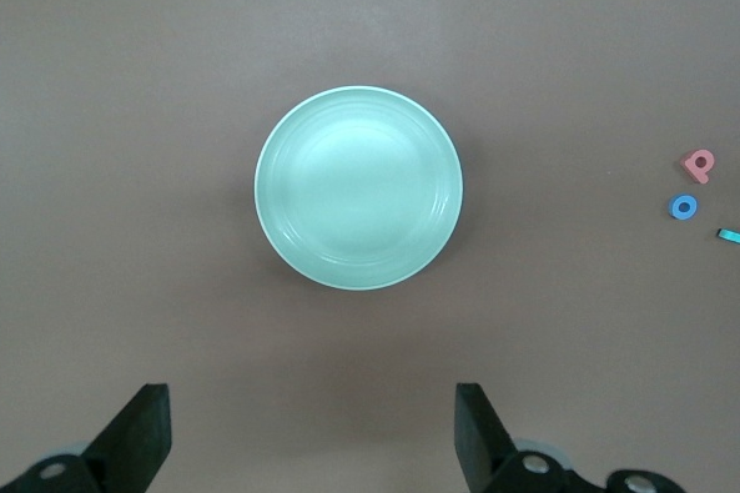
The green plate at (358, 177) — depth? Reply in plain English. Its depth is about 47.7 cm.
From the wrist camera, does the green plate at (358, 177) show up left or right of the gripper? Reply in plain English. I'm going with right.
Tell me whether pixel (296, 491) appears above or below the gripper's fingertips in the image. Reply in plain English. In the image, pixel (296, 491) is below the gripper's fingertips.
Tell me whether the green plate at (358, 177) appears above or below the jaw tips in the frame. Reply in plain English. The green plate at (358, 177) appears above the jaw tips in the frame.
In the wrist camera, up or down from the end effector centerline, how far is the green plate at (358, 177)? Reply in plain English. 6.7 cm up in the wrist view.
